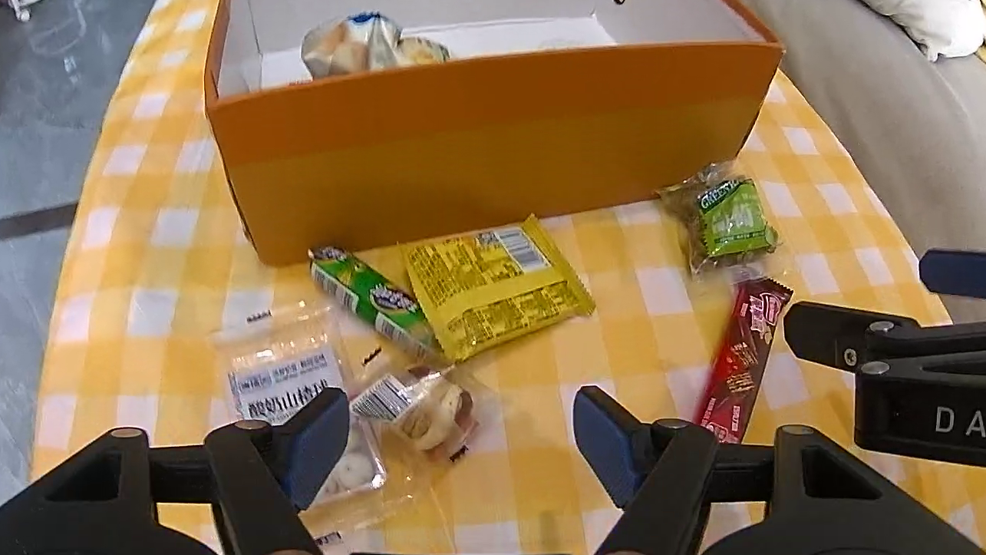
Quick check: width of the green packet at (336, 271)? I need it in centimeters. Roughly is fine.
2
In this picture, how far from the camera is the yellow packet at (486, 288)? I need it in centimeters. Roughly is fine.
27
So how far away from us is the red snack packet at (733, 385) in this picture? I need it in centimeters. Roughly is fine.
25
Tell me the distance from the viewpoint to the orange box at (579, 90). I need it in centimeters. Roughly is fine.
25
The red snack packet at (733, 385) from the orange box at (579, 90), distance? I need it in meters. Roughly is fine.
0.16
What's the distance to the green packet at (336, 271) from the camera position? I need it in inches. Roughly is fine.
11
